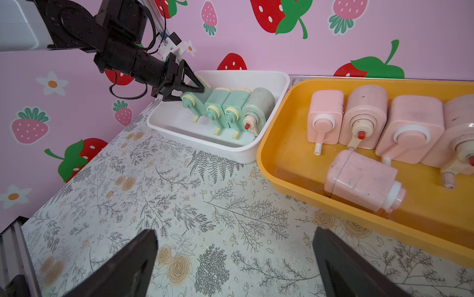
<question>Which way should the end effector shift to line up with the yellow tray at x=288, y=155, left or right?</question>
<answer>right</answer>
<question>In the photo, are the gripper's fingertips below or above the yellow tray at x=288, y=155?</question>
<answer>below</answer>
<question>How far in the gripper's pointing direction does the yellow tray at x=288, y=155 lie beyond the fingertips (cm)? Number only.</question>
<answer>23.9</answer>
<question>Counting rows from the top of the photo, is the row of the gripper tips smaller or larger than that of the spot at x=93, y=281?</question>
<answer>smaller</answer>
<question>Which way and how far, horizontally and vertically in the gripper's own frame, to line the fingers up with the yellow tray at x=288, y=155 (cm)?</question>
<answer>11.2 right and 8.3 down</answer>
